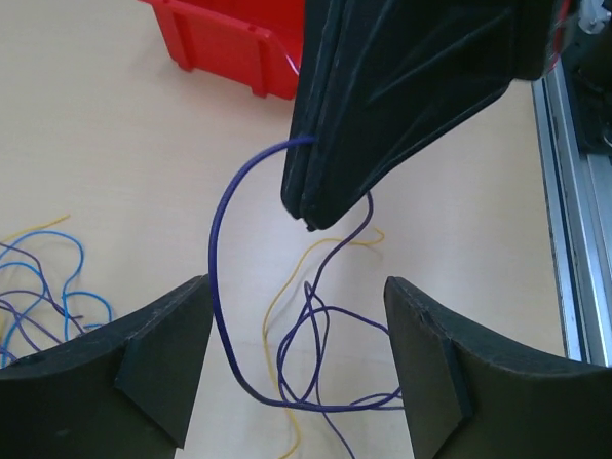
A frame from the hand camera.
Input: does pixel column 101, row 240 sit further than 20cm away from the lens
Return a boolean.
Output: true
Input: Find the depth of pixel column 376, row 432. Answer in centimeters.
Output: 27.6cm
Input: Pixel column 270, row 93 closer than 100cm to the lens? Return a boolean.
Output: true
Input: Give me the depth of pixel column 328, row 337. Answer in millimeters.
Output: 307mm
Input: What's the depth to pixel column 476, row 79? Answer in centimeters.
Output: 12.3cm
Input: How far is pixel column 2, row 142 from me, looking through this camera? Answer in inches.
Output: 15.3in
